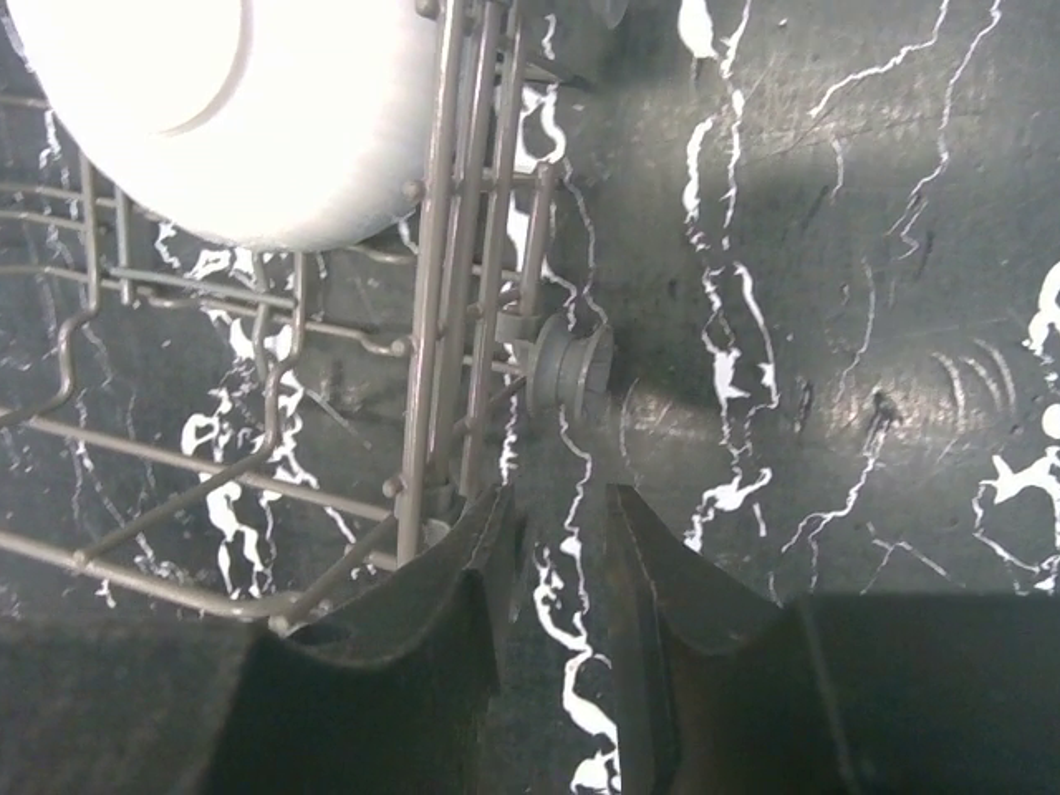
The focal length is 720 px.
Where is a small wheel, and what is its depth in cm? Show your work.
Position in the image: (568, 373)
Edge pixels: (530, 360), (608, 376)
Span in pixels = √((608 - 530)² + (376 - 360)²) = 80 px
Physical span ≈ 2.4 cm
Depth = focal length · physical span / span in pixels = 720 · 2.4 / 80 = 21.6 cm
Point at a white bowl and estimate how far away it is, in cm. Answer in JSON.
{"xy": [231, 100], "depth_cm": 15.8}
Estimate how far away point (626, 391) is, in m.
0.226
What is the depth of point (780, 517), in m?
0.225
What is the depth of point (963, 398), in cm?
20.2
